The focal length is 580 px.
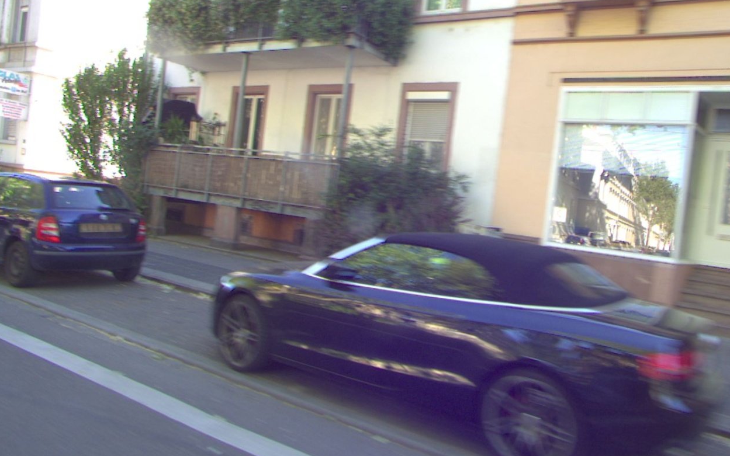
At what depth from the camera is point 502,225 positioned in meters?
10.4

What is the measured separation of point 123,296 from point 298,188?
4372 millimetres

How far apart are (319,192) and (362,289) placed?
6.90 m

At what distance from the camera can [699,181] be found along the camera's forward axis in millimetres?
9234

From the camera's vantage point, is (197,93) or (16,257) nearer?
(16,257)

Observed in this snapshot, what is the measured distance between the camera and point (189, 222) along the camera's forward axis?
16.1 m

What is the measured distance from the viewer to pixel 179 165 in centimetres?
1398

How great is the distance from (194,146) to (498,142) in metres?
7.61

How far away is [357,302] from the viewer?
4.45 metres

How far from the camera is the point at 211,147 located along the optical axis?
1543 centimetres

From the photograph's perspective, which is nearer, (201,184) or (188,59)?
(201,184)

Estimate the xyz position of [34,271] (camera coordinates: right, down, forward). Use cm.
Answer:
(-422, 54, 796)

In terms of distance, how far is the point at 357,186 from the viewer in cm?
1099

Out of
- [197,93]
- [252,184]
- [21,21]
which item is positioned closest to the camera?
[252,184]

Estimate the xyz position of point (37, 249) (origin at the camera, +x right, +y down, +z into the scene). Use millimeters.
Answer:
(-4130, 263, 7870)

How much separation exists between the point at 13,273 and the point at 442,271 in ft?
21.0

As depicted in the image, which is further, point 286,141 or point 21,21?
point 21,21

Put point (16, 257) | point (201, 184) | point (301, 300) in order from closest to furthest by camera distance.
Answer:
1. point (301, 300)
2. point (16, 257)
3. point (201, 184)

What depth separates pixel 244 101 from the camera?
12991 mm

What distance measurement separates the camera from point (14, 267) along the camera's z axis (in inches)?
319

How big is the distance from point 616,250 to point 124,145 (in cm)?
1150

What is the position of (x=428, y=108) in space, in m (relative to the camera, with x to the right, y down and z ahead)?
(1.32, -2.35, 11.69)

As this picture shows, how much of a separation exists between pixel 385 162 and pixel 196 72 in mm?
7797
